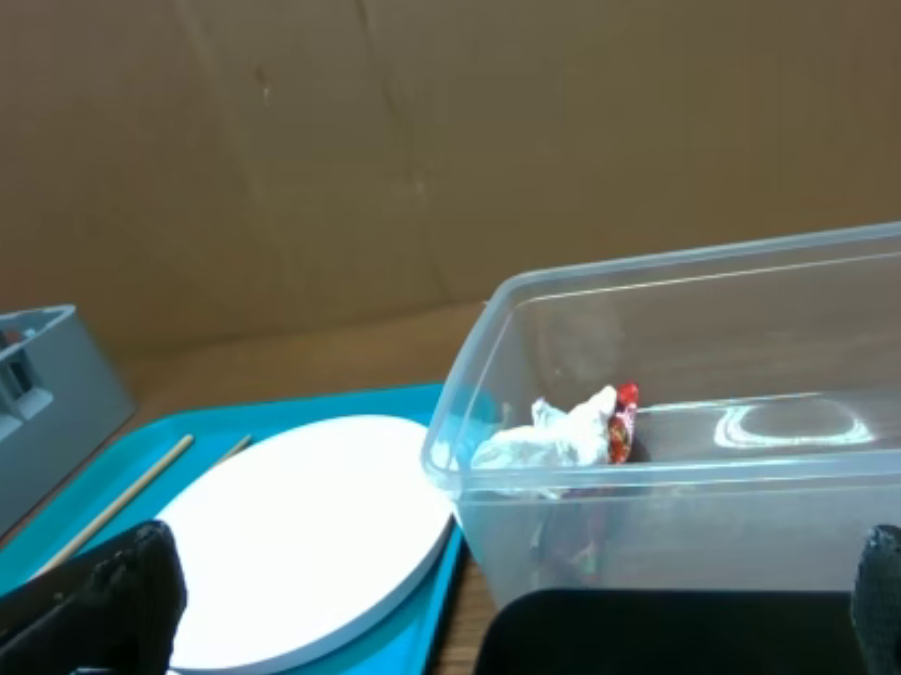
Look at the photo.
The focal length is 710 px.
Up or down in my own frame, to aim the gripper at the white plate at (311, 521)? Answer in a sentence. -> Go down.
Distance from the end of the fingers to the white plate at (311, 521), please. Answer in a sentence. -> I estimate 13.5 inches.
